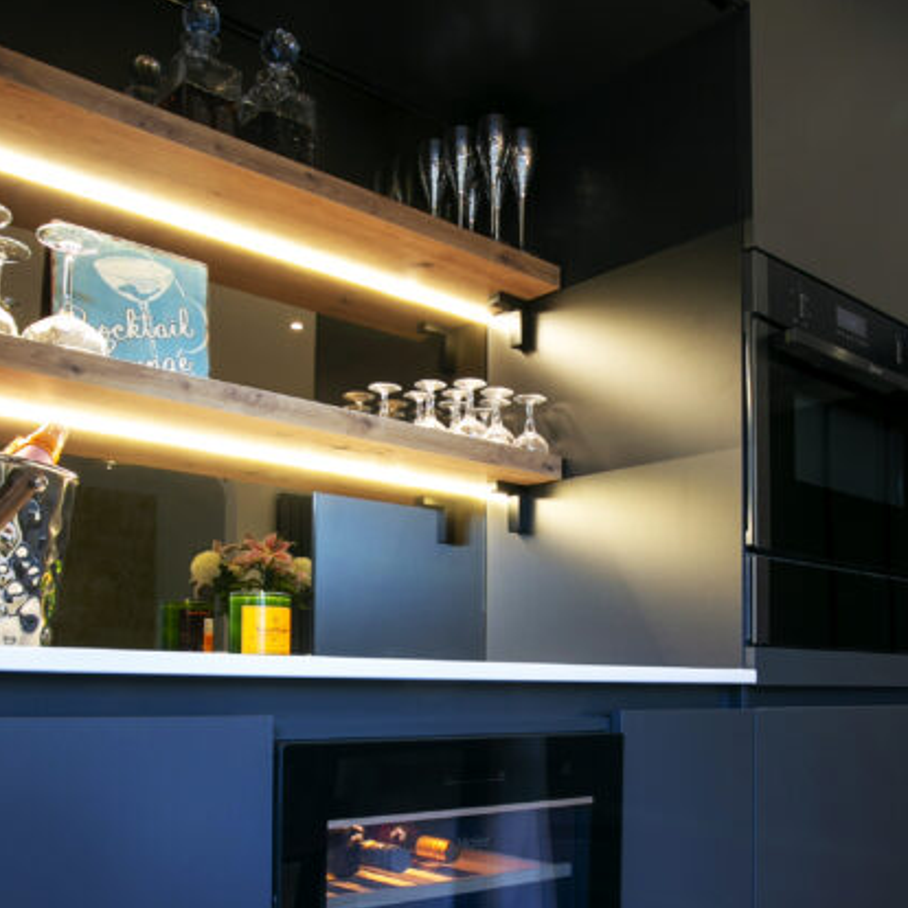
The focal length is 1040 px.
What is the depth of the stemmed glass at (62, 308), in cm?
152.9
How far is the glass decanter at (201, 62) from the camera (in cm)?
177.2
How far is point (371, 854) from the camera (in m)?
1.139
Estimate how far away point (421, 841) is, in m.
1.219
